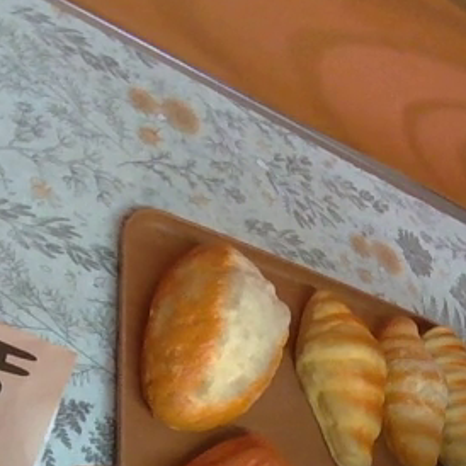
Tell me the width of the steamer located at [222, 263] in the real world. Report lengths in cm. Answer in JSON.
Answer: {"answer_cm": null}
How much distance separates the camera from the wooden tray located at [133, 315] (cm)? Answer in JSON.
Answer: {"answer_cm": 44.7}
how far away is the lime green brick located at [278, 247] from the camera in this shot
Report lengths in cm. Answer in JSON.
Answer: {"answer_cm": null}
